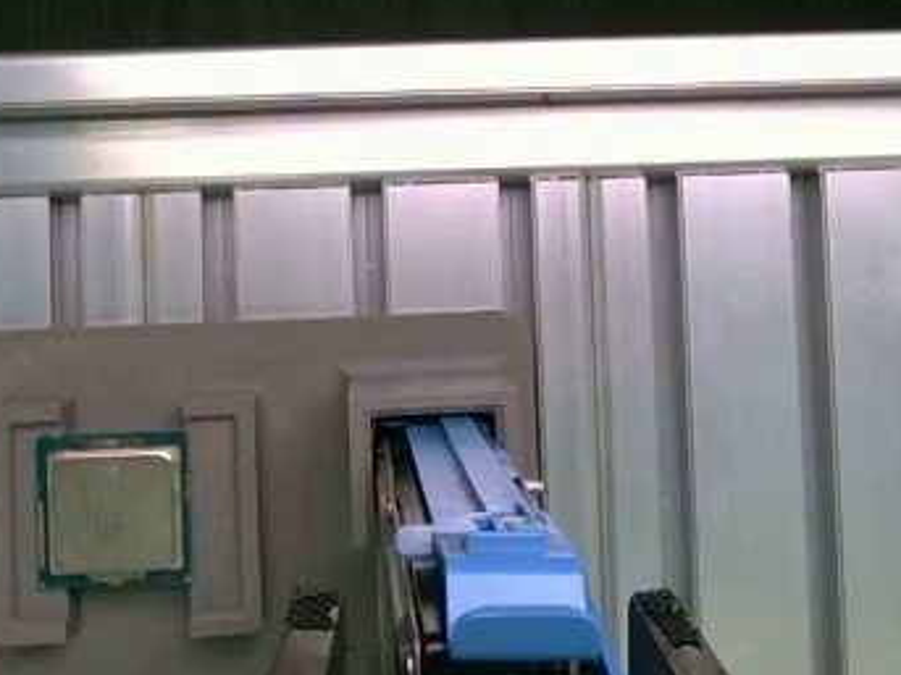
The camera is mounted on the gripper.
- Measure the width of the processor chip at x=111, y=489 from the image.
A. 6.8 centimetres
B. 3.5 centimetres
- B
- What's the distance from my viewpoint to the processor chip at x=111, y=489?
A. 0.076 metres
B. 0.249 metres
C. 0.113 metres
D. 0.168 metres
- B
